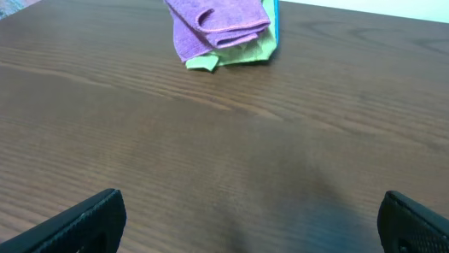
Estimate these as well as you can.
Query: Would the gripper have to move left or right to meet the purple cloth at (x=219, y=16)?
Result: left
Query: how far till the fingertips are even with the purple cloth
Result: 27.9 cm
